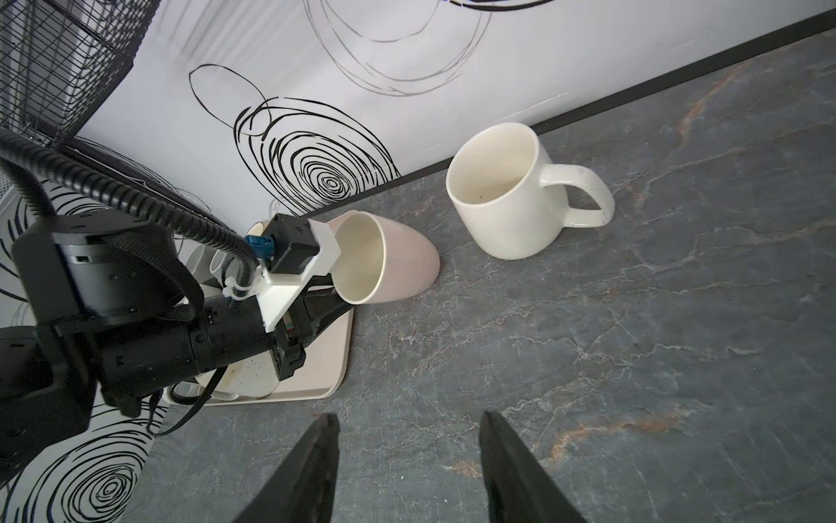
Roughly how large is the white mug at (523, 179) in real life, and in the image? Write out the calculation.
True span: about 10.8 cm
Edge pixels: (500, 124), (550, 243)
Apparent span = sqrt((550 - 500)^2 + (243 - 124)^2) = 129 px
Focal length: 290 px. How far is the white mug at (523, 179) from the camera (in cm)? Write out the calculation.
Depth = focal length * true span / apparent span = 290 * 10.8 / 129 = 24.3 cm
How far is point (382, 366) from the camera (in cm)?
33.6
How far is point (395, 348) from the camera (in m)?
0.335
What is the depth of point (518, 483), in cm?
6.4
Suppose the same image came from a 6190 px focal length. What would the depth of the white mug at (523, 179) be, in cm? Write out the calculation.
Depth = focal length * true span / apparent span = 6190 * 10.8 / 129 = 518.2 cm
